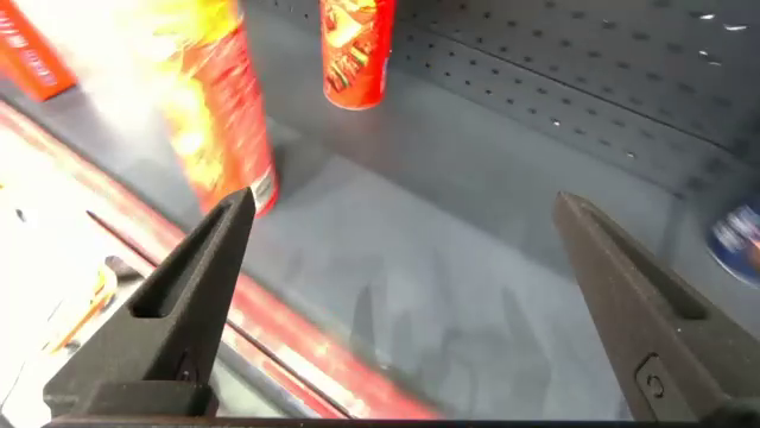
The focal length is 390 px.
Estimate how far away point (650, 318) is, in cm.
8.1
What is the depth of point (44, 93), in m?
0.392
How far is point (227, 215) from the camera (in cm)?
10.6
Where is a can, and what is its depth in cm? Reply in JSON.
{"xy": [358, 19], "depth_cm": 33.8}
